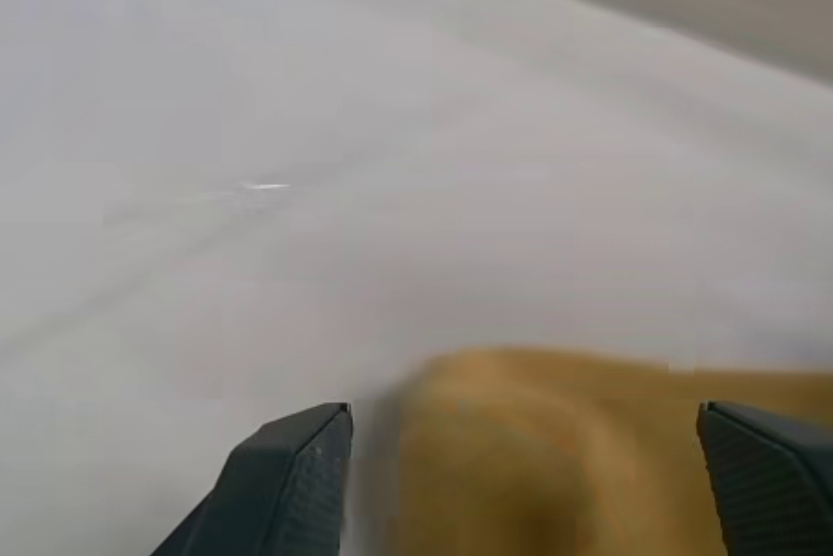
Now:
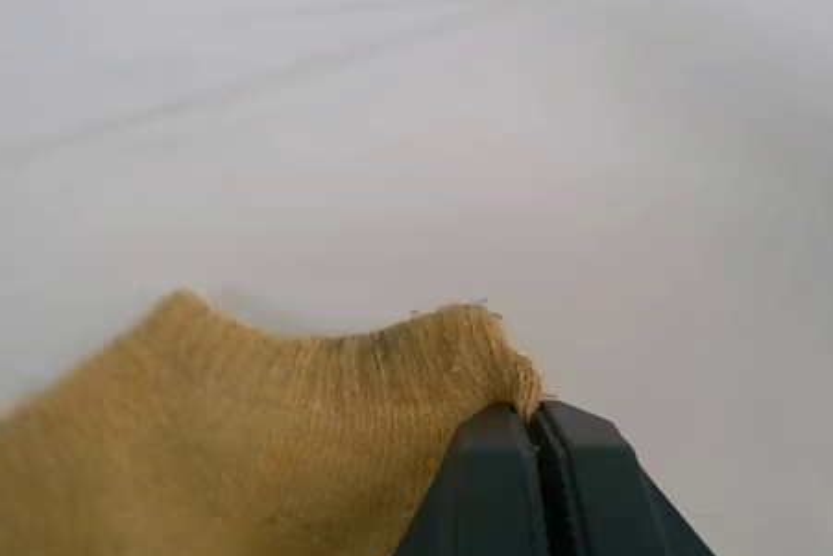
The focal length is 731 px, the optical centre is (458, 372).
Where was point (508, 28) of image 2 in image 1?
[295, 192]
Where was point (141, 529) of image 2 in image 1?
out of view
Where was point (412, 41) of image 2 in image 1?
[187, 225]
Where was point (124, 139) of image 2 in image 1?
out of view
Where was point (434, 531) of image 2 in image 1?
on the gripper
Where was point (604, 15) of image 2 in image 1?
[394, 162]
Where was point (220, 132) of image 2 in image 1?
out of view
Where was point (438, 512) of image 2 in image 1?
on the gripper
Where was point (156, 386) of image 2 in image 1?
out of view
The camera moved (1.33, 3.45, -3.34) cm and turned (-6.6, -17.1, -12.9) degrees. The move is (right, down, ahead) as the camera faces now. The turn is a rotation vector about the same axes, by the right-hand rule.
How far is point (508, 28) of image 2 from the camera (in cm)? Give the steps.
Match in image 1: (295, 192)
Lens distortion: small
With the camera's turn undone = (295, 192) rotated by (6.6, 17.1, 12.9) degrees = (567, 95)
Disparity in y = 95 - 28 = 67 px
Pixels from centre = 95 - 372 = -277 px
Depth = (focal length * move down - pixels from centre * move ahead) / disparity = (731 * 3.45 - (-277) * (-3.34)) / 67 = (2521.95 - 925.18) / 67 = 1596.77 / 67 = 23.8 cm
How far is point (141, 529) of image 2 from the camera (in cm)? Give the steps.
Match in image 1: out of view, so can't triangulate
Estimated depth ≈ 9.8 cm
